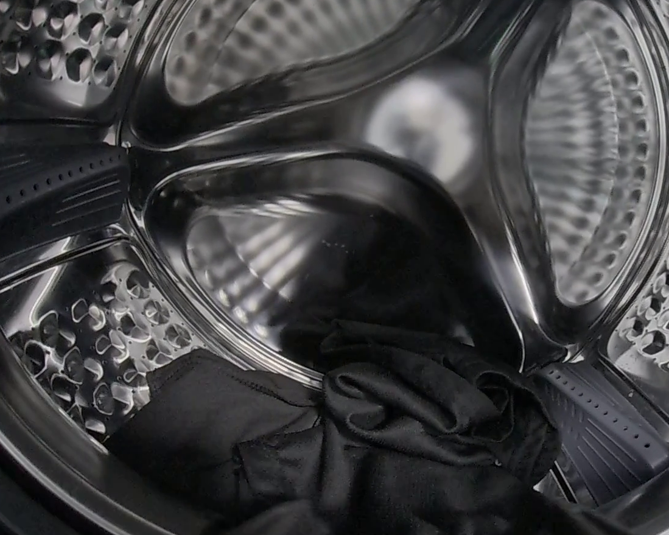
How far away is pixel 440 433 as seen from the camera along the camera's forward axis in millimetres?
115

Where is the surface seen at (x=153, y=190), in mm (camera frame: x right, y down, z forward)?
(-156, -70, 270)

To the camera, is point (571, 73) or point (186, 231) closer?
point (571, 73)

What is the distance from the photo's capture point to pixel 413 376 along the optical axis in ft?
0.425

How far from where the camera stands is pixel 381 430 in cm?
12.2

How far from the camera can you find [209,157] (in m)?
0.256

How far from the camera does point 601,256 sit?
0.764 feet

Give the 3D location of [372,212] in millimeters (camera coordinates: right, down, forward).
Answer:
(27, -41, 237)

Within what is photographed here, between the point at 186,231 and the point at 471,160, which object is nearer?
the point at 471,160

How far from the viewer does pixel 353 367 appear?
0.142m

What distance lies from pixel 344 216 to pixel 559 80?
0.659 ft

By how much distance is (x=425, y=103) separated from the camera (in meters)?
0.205

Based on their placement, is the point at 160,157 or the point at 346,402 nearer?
the point at 346,402

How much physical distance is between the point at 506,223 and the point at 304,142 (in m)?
0.158

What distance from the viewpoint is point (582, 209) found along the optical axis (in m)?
0.226

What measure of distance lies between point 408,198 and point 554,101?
0.468 feet

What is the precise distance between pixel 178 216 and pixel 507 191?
0.268 metres
